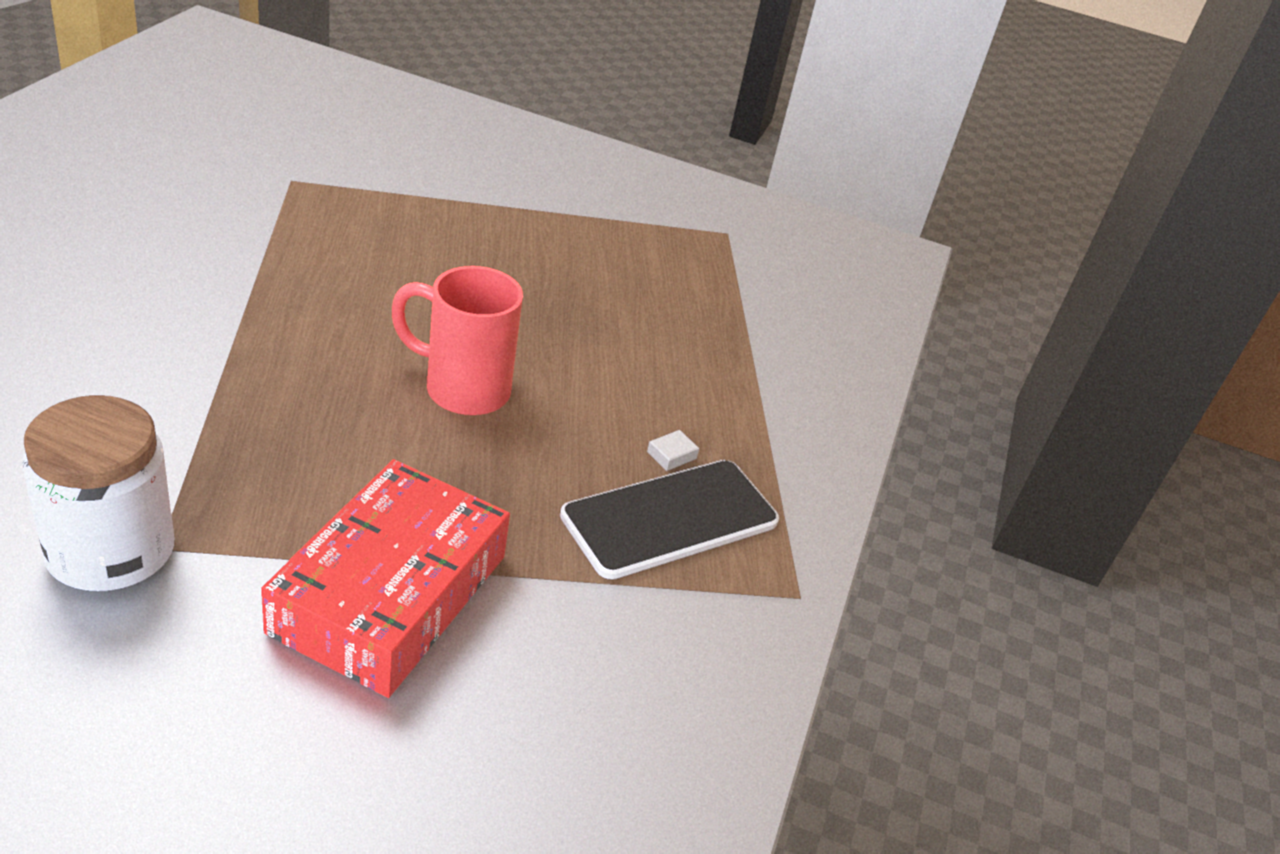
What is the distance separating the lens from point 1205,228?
1779 mm

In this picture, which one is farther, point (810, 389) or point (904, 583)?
point (904, 583)

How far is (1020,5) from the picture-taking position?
4785 millimetres

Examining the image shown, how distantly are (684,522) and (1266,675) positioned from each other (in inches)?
67.36

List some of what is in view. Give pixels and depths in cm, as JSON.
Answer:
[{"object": "phone", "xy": [667, 518], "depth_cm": 86.2}, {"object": "box", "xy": [385, 576], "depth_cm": 72.9}]

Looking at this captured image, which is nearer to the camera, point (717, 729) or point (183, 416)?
point (717, 729)

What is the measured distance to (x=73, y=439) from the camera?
27.23 inches

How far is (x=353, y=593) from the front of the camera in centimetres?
71.5

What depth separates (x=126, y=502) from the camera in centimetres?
69.8

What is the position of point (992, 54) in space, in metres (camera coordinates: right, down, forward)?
(1.282, -1.355, 4.303)

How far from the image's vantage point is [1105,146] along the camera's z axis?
383.1 cm

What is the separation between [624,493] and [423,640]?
206 mm

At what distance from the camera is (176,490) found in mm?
816

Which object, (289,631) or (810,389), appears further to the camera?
(810,389)

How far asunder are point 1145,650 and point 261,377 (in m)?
1.755

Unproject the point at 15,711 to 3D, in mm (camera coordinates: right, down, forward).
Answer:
(-353, 161, 668)

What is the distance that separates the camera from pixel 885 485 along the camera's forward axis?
2.350 m

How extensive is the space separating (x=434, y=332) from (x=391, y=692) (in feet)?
0.965
